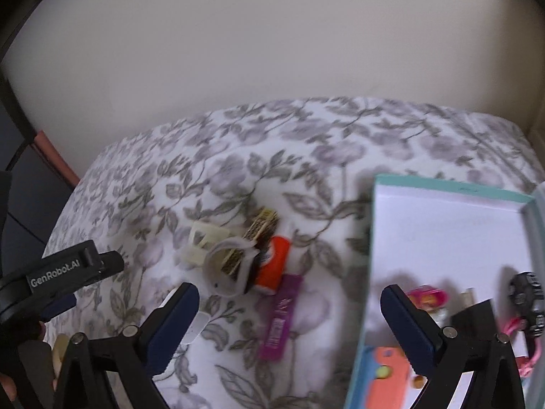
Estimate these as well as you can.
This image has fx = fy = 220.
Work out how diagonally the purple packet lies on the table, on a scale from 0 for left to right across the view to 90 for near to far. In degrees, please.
72
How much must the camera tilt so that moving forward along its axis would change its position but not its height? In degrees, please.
50
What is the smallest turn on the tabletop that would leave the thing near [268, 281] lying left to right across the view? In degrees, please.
73
